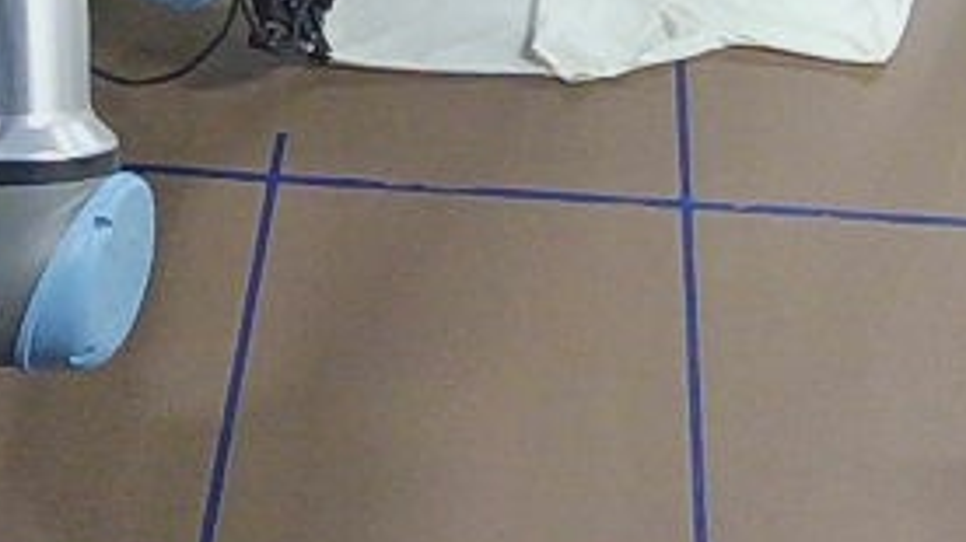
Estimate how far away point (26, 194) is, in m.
0.694
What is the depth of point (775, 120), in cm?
130.1
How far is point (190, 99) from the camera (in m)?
1.307
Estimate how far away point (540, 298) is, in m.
1.178
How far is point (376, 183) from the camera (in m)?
1.250
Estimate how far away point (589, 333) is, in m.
1.152
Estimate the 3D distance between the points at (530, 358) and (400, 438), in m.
0.137
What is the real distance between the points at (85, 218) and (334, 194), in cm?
54.5
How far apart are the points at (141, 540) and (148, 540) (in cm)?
0.6
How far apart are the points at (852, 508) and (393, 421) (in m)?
0.386
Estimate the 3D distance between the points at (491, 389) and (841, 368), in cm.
30.9
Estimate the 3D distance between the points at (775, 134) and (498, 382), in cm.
39.8
